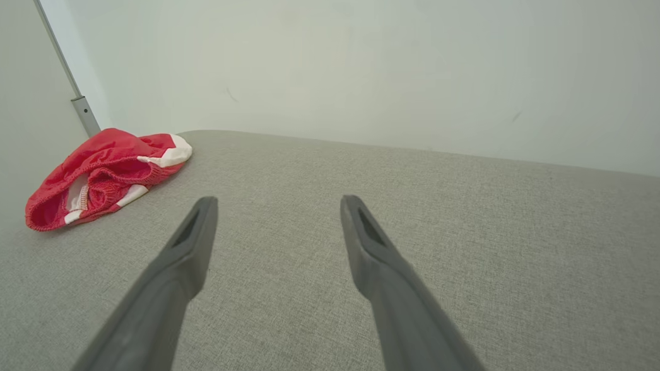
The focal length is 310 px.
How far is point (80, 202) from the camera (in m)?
0.357
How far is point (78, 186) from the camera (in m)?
0.363
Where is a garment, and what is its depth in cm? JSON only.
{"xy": [103, 176], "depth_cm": 36.8}
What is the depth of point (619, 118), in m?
0.390
